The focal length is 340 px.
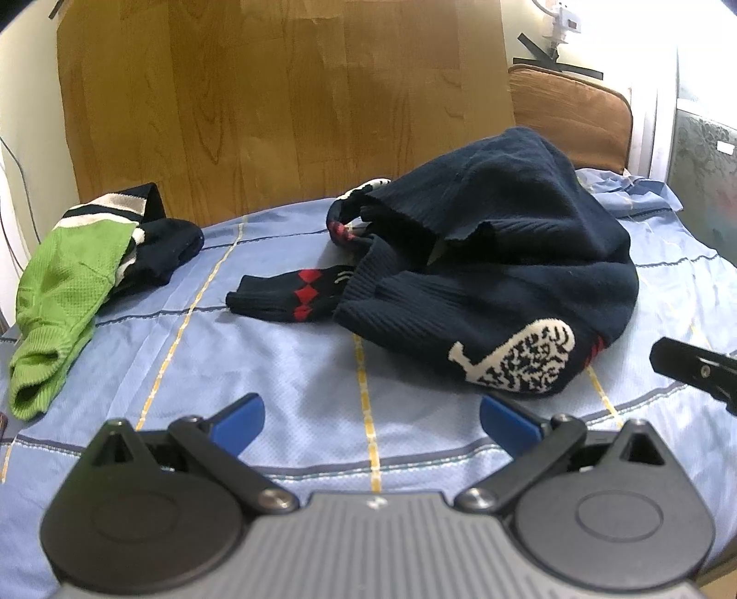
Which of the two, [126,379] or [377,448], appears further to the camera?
[126,379]

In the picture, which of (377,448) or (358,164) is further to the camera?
(358,164)

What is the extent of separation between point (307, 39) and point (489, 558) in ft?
1.77

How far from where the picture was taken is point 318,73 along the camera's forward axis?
389 mm

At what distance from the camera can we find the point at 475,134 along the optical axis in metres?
0.44

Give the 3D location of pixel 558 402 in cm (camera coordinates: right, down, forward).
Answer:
(11.3, 5.4, 18.6)

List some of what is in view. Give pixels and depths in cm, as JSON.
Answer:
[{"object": "blue bedsheet", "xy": [286, 369], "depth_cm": 22.9}, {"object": "crumpled navy sweater", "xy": [507, 277], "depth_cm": 19.4}]

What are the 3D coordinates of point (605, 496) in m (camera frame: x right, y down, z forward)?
(0.047, 0.037, 0.051)

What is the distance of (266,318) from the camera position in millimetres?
276

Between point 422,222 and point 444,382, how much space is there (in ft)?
0.37

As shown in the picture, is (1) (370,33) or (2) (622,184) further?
(2) (622,184)

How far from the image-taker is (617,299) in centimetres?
20.3

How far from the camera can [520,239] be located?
0.20 m

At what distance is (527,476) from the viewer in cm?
6.6

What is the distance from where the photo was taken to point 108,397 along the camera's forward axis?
8.32 inches

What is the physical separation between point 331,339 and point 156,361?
149 mm

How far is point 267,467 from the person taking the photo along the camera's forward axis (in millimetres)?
170

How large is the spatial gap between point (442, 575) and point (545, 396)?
176 mm
